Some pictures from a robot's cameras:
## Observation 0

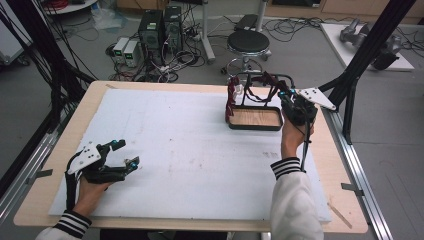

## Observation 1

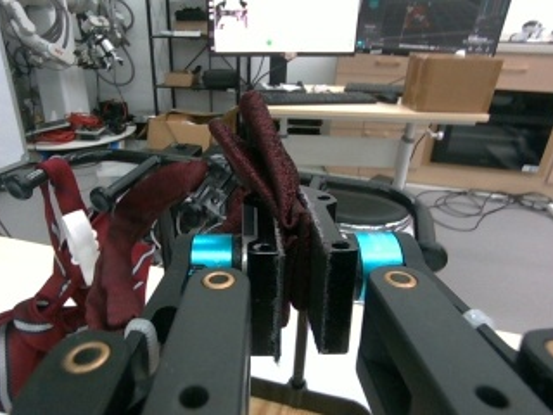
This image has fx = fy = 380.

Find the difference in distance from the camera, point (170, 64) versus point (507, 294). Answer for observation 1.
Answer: Just about 1.55 metres.
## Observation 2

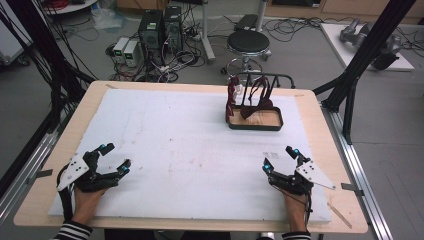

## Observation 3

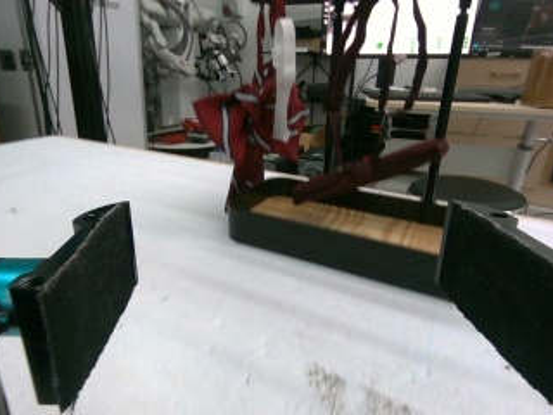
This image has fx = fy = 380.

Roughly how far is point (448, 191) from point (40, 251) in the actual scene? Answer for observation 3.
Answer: roughly 1.11 metres
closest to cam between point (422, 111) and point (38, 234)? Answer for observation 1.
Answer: Point (422, 111) is closer.
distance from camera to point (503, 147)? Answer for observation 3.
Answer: Around 1.72 metres.
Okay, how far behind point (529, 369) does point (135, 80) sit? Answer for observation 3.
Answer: Point (135, 80) sits 2.25 metres further back.
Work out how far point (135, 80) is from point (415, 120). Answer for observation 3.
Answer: About 1.68 metres.
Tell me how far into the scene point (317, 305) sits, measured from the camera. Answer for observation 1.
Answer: Looks like 0.09 metres.
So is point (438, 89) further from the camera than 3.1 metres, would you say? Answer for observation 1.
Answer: no
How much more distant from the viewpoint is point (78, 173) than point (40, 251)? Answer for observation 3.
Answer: I'd say 0.19 metres.
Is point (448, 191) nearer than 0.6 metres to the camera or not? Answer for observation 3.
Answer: no
